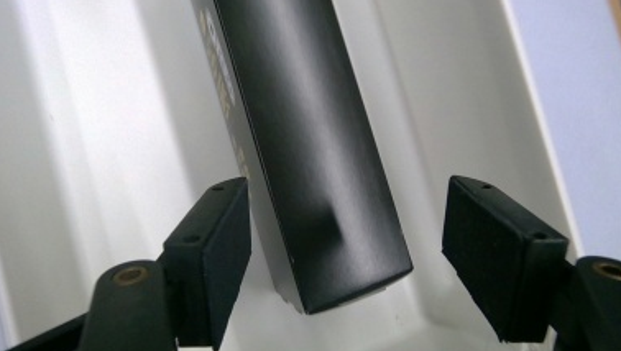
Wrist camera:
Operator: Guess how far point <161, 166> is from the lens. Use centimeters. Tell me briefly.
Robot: It's about 17.4 cm away.
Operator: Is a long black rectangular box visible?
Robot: Yes
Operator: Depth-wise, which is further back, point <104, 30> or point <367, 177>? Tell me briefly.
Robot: Point <104, 30>, I'd say.
